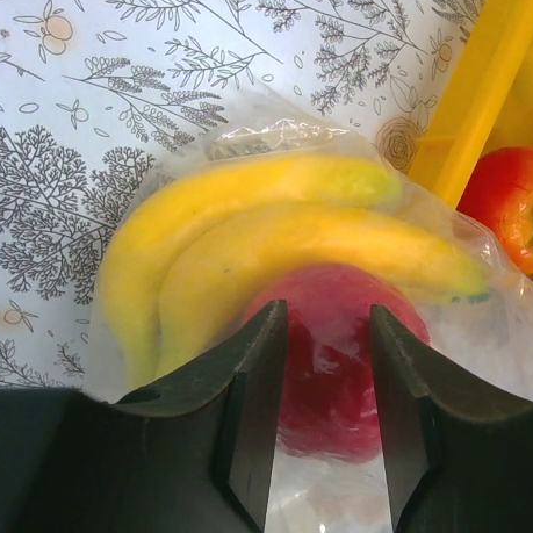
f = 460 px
If the tomato @ x=519, y=193 were nudged slightly to the left from the camera's view, would the tomato @ x=519, y=193 and the red fruit @ x=329, y=417 end up further apart or closer together? -> closer together
If you index the photo as a matrix with rows counted from the top, does the red fruit @ x=329, y=417 sit in an earlier row than the tomato @ x=519, y=193? -> no
Would nudging the tomato @ x=519, y=193 a little to the right in the camera's view make the gap between the tomato @ x=519, y=193 and the gripper larger or smaller? -> larger
Sliding a ruler held flat across the picture from its top edge downward, which of the red fruit @ x=329, y=417 or the tomato @ x=519, y=193 does the ruler reach first? -> the tomato
In a depth visualization where nearer surfaces are drawn brighter, which would appear brighter, the tomato @ x=519, y=193 or the red fruit @ x=329, y=417? -> the red fruit
